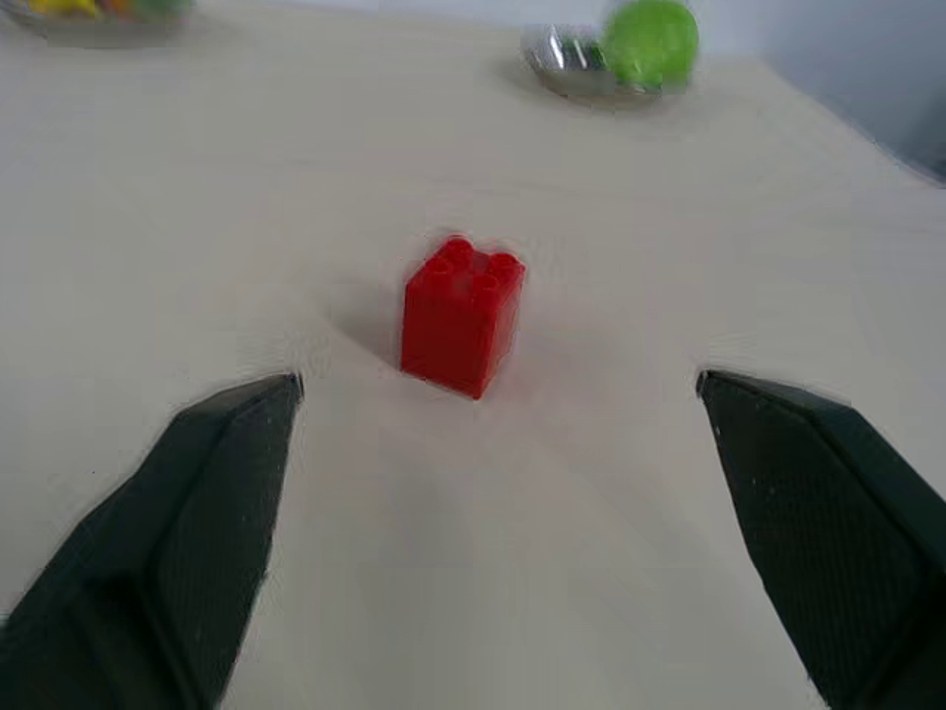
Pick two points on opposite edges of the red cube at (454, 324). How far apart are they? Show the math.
Physical size ~ 4.8 cm
Opposite edges: (433, 383), (481, 251)
Size in pixels = sqrt((481 - 433)**2 + (383 - 251)**2) = 140 px
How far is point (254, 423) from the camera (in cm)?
8.1
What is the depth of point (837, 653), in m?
0.07
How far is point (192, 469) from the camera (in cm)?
6.5
